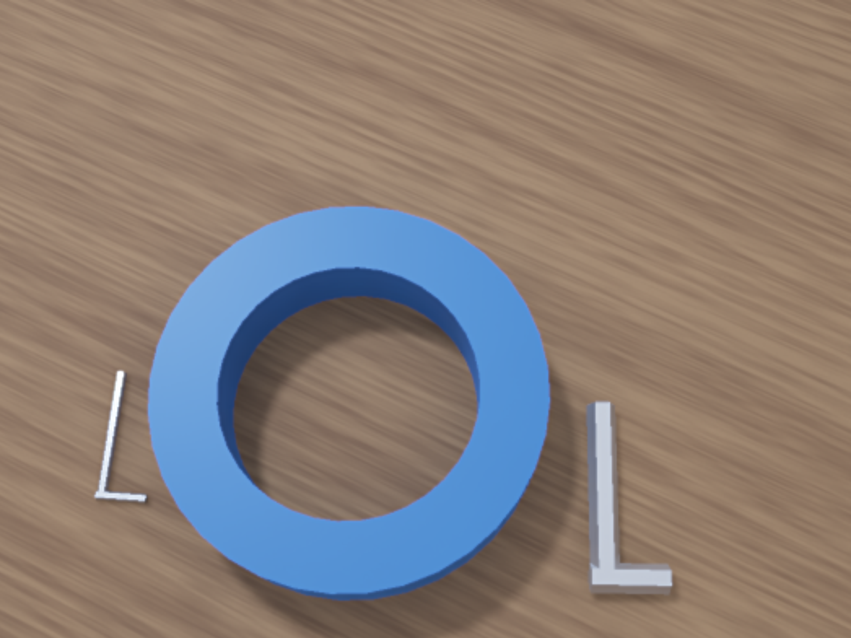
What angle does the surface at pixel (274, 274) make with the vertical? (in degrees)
90 deg
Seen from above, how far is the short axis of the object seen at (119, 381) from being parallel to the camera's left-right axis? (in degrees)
7 deg
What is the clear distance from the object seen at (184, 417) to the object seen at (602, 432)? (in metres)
0.013 m
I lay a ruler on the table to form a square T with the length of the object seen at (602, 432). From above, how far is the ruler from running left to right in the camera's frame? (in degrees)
4 deg
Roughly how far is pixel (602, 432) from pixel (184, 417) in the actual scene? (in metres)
0.123 m
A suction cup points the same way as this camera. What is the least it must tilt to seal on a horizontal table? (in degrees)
20 deg
